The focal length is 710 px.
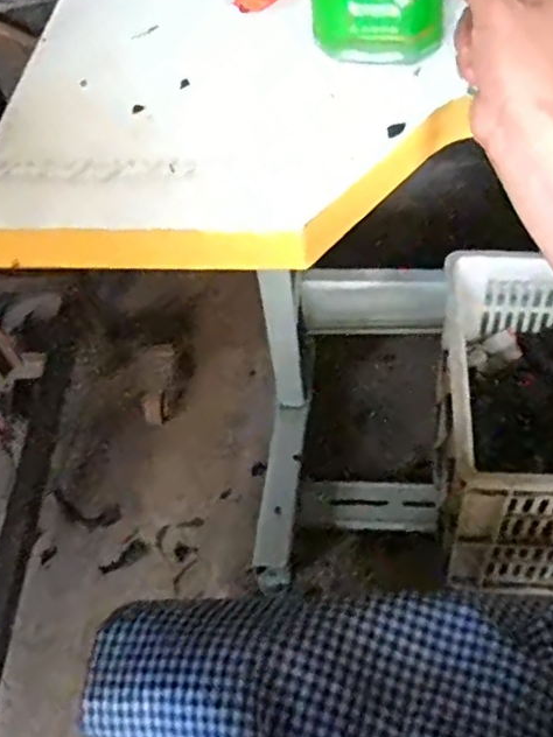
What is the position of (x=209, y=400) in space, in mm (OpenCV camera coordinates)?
(-111, 52, 1184)

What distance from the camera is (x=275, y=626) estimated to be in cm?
51.1

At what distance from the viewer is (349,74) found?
0.48 m

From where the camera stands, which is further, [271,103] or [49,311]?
[49,311]

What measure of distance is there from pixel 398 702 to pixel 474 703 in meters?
0.05

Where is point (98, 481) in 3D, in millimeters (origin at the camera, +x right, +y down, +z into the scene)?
(-281, 177, 1143)

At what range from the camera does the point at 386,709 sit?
1.586 feet

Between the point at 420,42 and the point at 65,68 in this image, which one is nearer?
the point at 420,42

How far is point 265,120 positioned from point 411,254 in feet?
1.88

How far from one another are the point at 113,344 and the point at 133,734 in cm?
71.4

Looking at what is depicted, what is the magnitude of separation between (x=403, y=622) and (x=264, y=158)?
1.124ft

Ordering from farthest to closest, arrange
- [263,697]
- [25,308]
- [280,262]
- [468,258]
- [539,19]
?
[25,308], [468,258], [263,697], [280,262], [539,19]

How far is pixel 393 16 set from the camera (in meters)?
0.44

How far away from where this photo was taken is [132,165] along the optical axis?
459 mm

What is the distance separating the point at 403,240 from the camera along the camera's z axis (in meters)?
1.00

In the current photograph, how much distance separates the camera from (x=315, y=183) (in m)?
0.45

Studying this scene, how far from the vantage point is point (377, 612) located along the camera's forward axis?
520 mm

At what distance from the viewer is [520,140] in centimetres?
38.6

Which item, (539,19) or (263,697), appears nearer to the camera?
(539,19)

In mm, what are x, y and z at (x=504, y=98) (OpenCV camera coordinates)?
(128, -151, 383)

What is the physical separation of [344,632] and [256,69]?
1.335 feet

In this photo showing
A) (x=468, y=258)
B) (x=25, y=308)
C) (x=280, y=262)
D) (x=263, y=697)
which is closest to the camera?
(x=280, y=262)

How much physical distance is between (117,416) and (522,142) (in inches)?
34.75
